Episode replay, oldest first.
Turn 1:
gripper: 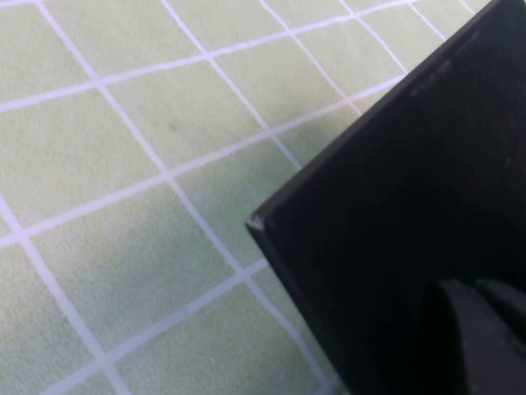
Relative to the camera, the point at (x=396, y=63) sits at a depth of 268mm.
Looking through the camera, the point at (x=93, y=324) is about 142mm away.
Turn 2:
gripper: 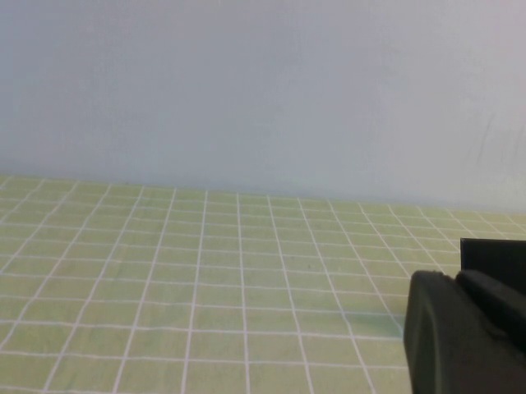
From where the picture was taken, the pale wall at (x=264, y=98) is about 719mm away.
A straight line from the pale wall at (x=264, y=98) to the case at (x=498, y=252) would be 397mm long.
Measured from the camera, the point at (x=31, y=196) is 718mm away.
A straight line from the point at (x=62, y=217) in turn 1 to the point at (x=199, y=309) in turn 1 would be 46mm long.
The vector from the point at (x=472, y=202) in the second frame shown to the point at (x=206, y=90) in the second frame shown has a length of 450mm.
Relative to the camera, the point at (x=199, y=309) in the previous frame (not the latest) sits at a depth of 156mm.
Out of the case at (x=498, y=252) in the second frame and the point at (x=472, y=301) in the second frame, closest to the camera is the point at (x=472, y=301) in the second frame.
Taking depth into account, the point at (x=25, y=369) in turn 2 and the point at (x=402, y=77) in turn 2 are 591mm apart.
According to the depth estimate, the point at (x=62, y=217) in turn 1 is 156mm from the camera.
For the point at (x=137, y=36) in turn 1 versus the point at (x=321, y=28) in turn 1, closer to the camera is the point at (x=137, y=36) in turn 1.
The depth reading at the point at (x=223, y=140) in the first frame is 196mm.
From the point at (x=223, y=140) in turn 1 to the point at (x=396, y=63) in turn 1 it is 113mm.
